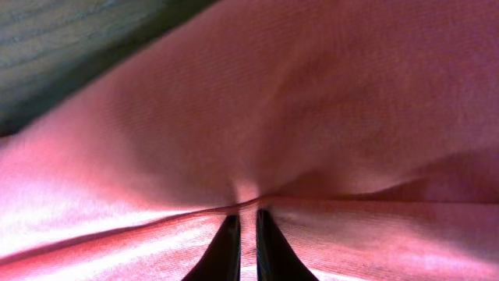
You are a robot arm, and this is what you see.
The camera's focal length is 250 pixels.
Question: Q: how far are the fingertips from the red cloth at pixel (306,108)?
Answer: about 52 mm

